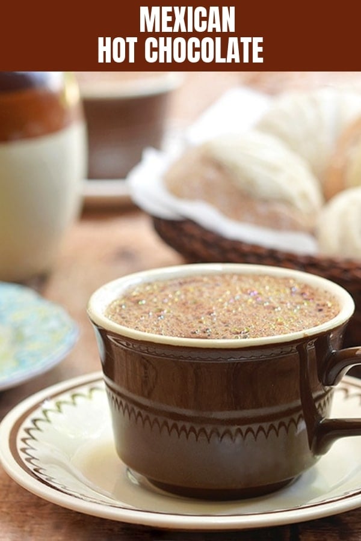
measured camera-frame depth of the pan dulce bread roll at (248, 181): 26.7 inches
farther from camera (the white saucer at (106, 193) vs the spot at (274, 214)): the white saucer at (106, 193)
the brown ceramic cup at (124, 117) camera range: 35.2 inches
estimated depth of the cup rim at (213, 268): 20.0 inches
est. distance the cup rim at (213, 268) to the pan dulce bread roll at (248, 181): 7.0 inches
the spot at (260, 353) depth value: 17.5 inches
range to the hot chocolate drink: 18.6 inches
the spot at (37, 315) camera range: 24.4 inches
